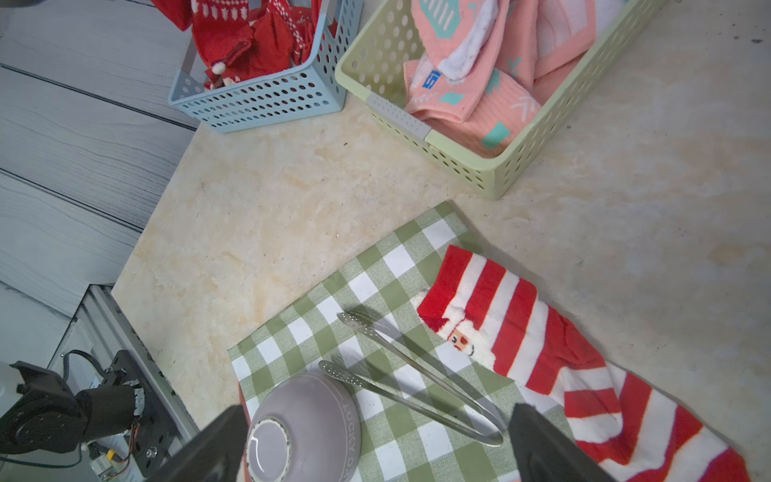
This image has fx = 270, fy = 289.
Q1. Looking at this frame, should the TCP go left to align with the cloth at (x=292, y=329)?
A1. Yes.

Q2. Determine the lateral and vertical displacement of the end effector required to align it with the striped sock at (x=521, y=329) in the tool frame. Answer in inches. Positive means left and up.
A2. (-4.3, -2.2)

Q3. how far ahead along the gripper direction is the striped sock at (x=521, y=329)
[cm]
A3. 10.7

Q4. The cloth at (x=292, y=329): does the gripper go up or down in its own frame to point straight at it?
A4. down

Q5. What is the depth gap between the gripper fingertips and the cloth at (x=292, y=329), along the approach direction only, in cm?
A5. 18.5

